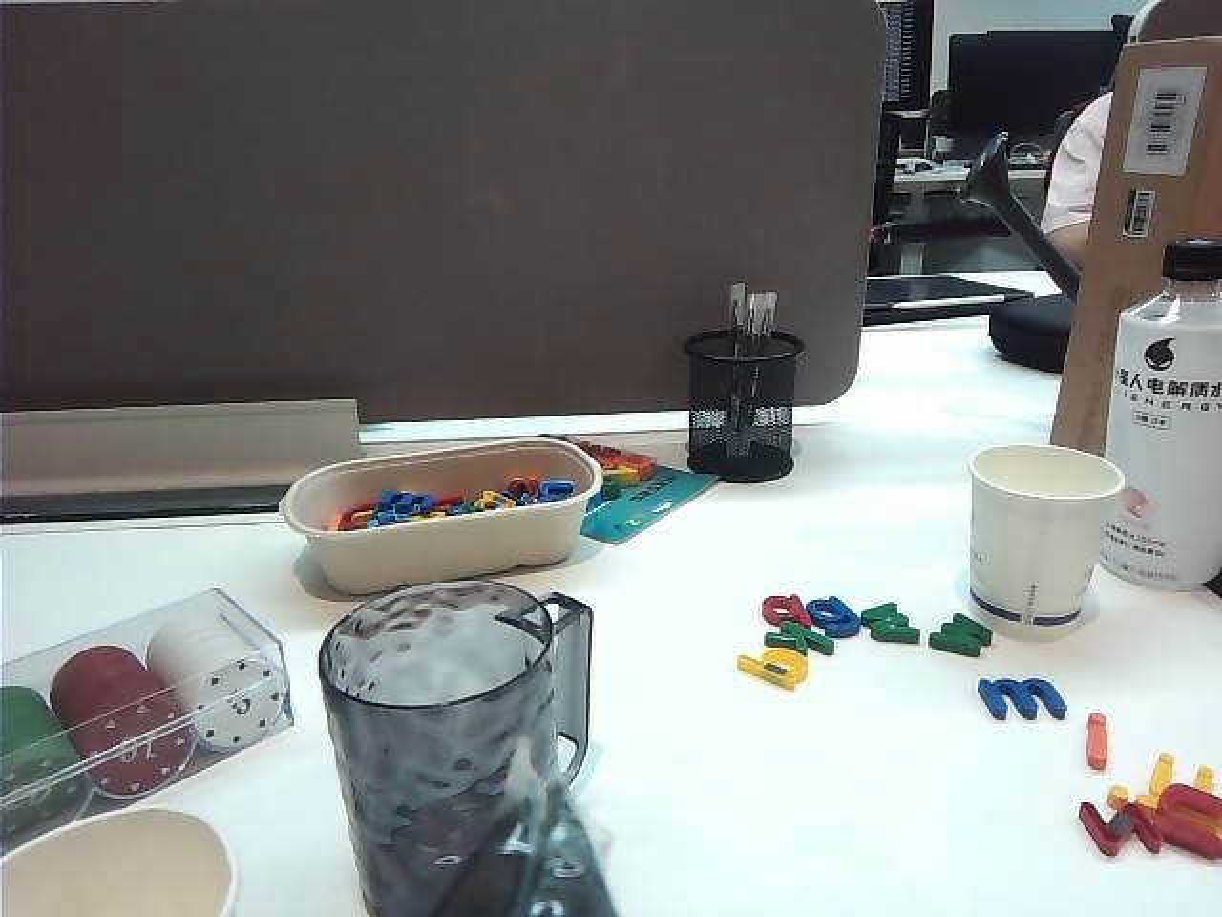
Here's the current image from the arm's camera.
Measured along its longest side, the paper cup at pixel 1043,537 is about 9.6 cm.
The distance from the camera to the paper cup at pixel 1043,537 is 42.1 cm.
